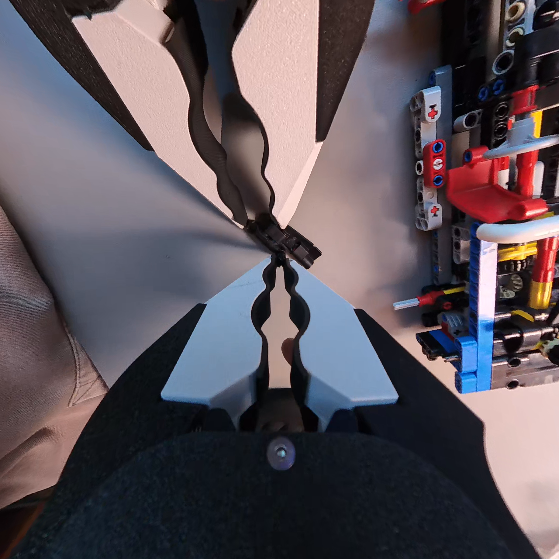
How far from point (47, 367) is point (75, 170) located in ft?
0.442

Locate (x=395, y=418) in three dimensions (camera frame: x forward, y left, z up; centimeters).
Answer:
(5.9, -2.8, -3.4)

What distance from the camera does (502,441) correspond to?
223 millimetres

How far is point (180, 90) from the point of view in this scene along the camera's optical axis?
0.082 m

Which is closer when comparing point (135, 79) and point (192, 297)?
point (135, 79)

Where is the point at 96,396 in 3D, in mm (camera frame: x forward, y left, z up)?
(220, 163, -104)

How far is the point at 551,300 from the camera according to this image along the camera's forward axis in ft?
0.454

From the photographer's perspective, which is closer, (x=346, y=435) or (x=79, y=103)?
(x=346, y=435)

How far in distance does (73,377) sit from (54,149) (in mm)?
163

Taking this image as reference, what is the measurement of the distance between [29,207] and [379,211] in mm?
224

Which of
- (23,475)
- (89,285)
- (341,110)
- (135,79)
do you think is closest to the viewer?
(135,79)

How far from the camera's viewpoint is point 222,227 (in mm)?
162

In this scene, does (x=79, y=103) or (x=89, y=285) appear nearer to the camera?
(x=79, y=103)

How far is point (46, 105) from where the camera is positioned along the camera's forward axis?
0.140 meters

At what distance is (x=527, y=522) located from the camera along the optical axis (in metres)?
0.266

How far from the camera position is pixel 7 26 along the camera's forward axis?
0.421 ft

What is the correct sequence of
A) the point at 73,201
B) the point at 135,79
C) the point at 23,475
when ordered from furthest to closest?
the point at 23,475
the point at 73,201
the point at 135,79

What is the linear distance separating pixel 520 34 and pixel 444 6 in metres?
0.042

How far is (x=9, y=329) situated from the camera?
14.7cm

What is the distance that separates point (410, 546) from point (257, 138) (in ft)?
0.544

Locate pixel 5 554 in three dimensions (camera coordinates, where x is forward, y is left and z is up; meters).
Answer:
(0.434, 0.482, -0.486)

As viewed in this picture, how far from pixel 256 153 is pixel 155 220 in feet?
0.255

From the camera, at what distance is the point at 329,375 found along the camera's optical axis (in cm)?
6.9
